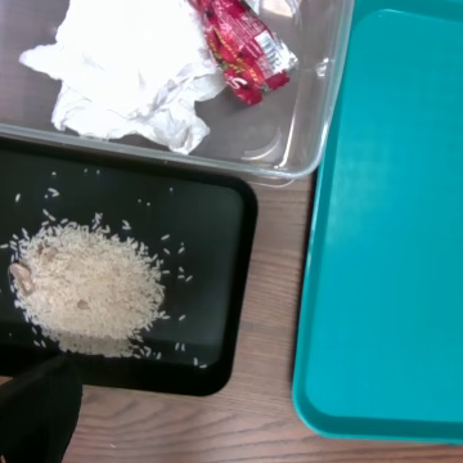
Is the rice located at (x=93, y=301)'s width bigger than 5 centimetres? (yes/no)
Yes
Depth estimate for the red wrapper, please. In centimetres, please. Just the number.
34.1
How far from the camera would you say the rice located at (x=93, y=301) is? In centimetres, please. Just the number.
36.9
